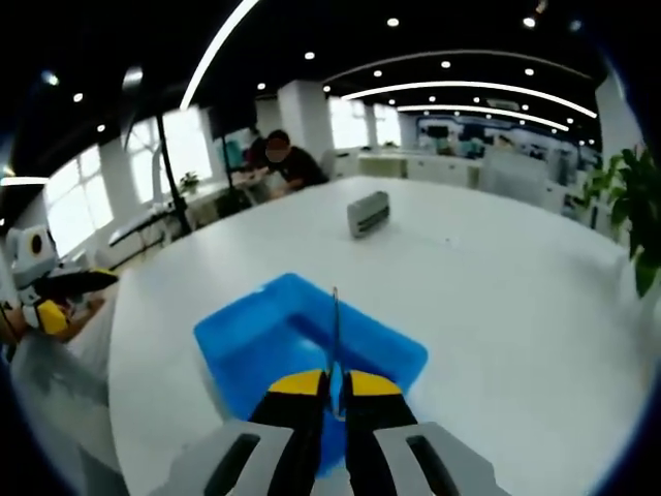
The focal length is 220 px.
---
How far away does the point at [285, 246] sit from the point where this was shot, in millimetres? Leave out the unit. 426
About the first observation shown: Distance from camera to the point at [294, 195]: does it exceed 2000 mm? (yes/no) no
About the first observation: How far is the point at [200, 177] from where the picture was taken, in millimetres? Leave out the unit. 3196
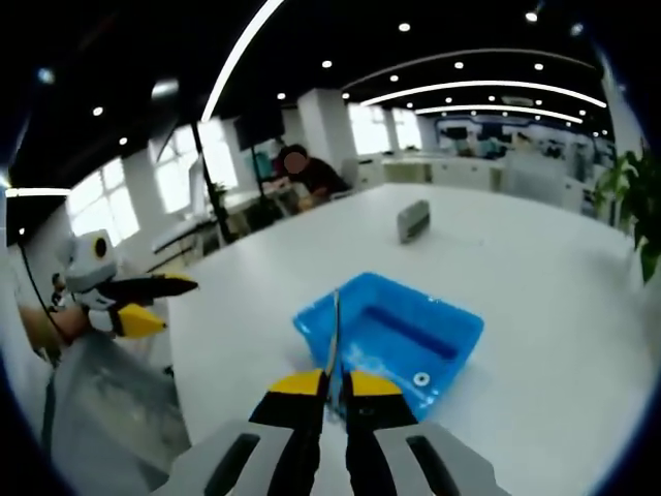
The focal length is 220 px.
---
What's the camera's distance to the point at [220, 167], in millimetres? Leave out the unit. 3357
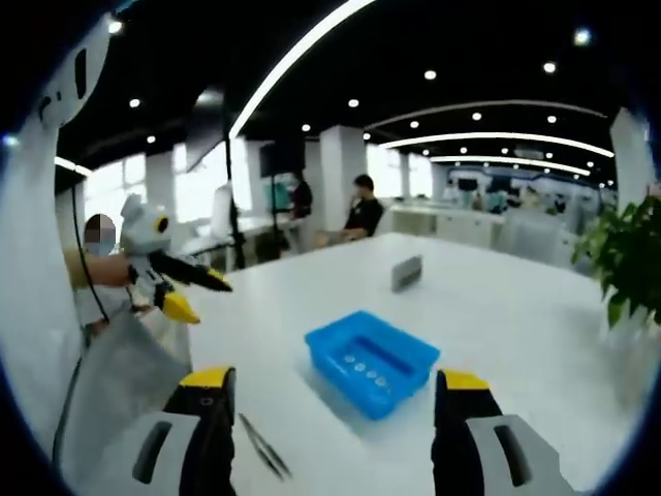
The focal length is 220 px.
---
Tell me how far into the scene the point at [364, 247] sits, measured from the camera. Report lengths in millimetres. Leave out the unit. 1007
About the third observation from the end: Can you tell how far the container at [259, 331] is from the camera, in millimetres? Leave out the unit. 223
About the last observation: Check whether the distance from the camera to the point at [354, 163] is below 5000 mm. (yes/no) yes
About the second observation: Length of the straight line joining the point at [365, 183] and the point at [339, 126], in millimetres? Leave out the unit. 1245
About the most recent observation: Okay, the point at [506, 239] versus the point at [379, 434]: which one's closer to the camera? point at [379, 434]
